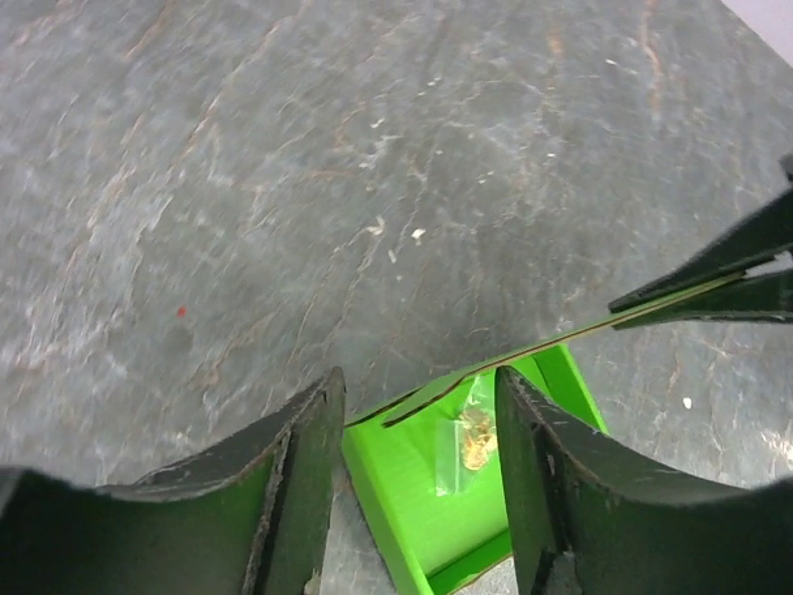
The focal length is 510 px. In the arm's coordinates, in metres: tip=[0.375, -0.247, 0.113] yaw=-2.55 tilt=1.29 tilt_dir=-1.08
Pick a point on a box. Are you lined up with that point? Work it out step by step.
Box: at (438, 542)
Spot straight below the gripper: (358, 431)
Error right in the picture ≈ 0.045 m
Error up in the picture ≈ -0.045 m
Picture right, in the arm's axes = (cos(yaw), sin(yaw)) = (cos(-2.55), sin(-2.55)) = (-0.830, -0.558)
Picture up, in the arm's axes = (-sin(yaw), cos(yaw)) = (0.558, -0.830)
Move = error right * picture right + error up * picture up = 0.045 * (-0.830, -0.558) + (-0.045) * (0.558, -0.830) = (-0.062, 0.012) m
Goal = tip + move = (0.375, -0.247) + (-0.062, 0.012) = (0.313, -0.235) m
Length of the move = sqrt((-0.062)^2 + 0.012^2) = 0.063 m
Lined up (within 0.02 m)? 0.063 >= 0.02, so no
